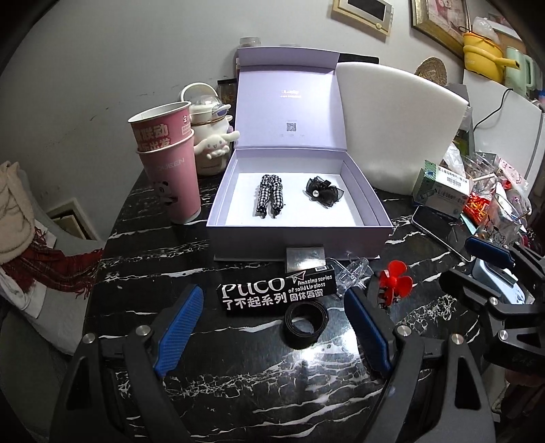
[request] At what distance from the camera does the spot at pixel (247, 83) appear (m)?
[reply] Around 0.374 m
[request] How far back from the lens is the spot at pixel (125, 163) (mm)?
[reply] Around 567 mm
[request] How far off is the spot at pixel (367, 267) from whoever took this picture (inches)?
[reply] Around 9.8 in
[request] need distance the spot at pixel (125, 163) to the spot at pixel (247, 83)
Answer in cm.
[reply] Around 49.7 cm
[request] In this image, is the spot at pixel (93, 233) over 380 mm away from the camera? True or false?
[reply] True
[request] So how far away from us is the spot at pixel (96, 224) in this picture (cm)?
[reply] Around 68.2 cm
